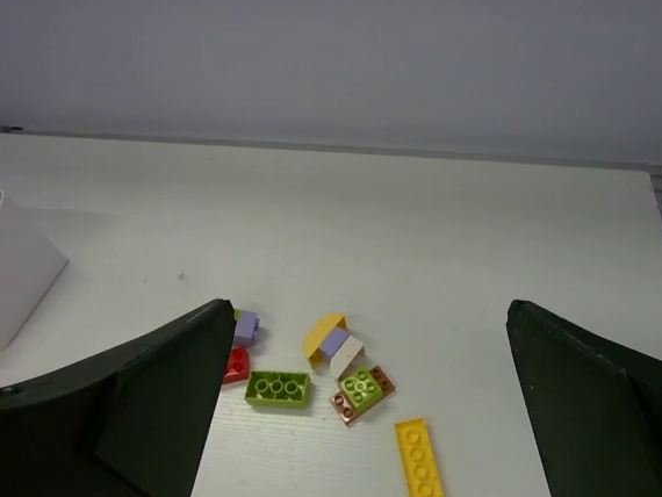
Gripper needs to go left or right to reach the yellow lego located at (419, 465)? Answer: Right
How far does the arm still need to advance before the fingertips are even with the lime green brick located at (360, 386)? Answer: 114 millimetres
Forward gap along the gripper's pointing direction between gripper tips and the yellow lego located at (419, 465)? Answer: 44 millimetres
Measure the sideways offset of the lime green brick located at (360, 386) from the jaws. Answer: 8 millimetres to the left
